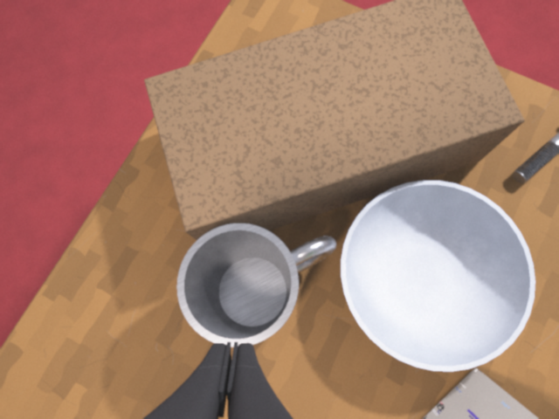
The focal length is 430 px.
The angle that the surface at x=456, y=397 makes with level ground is 44 degrees.
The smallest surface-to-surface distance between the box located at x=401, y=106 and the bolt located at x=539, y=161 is 2 cm.
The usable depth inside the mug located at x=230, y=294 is 8 cm.
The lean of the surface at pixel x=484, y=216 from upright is 20 degrees.
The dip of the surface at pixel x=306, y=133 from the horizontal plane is 0 degrees.
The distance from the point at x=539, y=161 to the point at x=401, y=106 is 13 cm.
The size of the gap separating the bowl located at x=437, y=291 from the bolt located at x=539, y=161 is 5 cm.
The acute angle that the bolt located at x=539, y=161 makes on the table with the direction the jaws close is 39 degrees.
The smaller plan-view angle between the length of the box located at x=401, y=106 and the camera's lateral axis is 18 degrees.
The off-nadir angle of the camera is 15 degrees.
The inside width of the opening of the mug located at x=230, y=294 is 6 cm.
